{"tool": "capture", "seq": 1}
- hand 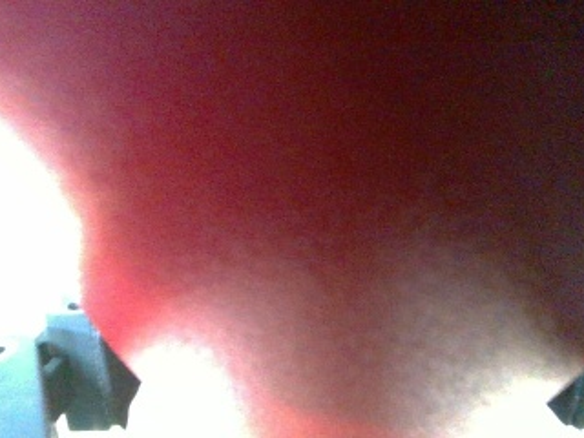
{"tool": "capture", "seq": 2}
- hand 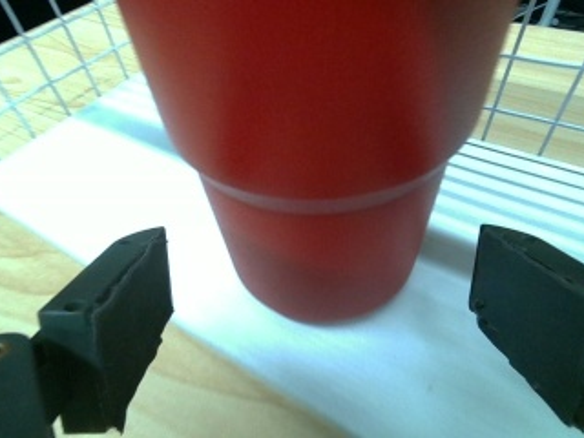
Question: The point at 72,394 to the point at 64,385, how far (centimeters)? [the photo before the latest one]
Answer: 0.4

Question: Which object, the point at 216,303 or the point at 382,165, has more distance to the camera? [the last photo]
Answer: point at 216,303

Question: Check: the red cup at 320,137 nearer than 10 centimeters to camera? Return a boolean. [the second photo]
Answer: true

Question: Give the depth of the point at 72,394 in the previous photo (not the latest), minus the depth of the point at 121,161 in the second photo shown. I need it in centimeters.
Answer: -14.3

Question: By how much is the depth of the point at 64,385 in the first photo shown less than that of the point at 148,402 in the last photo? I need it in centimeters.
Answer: 7.2

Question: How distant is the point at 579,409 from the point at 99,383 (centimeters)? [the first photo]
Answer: 9.2

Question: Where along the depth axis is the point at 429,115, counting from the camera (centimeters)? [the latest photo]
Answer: 7.5

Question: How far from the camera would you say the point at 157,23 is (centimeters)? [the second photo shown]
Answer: 6.6

